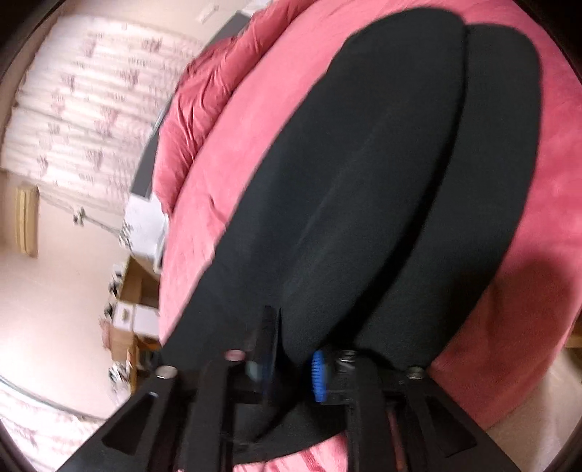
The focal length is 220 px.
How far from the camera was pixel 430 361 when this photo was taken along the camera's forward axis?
0.07 meters

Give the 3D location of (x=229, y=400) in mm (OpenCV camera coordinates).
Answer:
(-18, 45, 56)

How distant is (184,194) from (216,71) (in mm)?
717

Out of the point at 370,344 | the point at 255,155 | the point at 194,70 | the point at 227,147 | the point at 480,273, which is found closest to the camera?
the point at 480,273

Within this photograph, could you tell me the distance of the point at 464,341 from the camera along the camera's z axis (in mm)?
65

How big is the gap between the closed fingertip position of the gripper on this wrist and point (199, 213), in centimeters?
37.9

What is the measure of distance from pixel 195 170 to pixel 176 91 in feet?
3.90

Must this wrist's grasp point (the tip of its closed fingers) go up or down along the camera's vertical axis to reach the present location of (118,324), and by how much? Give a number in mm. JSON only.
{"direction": "down", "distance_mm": 505}

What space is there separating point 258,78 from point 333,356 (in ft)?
2.44

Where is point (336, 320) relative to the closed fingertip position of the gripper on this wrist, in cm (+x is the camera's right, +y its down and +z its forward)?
(1.9, -0.6, -3.5)

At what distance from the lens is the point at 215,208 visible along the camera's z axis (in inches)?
13.40

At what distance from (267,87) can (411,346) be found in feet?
1.66

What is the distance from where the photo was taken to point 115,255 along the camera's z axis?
1.85 m

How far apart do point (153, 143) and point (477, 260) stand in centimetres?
203.5

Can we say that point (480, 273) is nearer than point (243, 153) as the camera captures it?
Yes

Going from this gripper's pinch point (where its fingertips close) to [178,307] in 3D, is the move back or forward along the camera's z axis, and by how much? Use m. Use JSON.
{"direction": "forward", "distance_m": 0.254}

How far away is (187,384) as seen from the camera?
63 mm

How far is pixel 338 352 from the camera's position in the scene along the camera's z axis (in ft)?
0.26

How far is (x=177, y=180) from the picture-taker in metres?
1.03

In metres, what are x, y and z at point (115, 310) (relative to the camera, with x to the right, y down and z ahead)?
(-1.358, 0.460, 1.308)

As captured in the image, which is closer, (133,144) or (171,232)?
(171,232)

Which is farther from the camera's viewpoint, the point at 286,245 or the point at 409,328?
the point at 286,245

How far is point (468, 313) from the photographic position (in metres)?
0.07

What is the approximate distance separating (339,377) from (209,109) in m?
1.20

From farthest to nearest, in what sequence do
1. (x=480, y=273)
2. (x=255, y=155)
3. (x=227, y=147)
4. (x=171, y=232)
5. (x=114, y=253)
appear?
(x=114, y=253), (x=171, y=232), (x=227, y=147), (x=255, y=155), (x=480, y=273)

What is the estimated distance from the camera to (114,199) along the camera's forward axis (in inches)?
60.66

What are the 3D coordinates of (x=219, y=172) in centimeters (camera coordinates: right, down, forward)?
(-13.8, -15.7, 40.6)
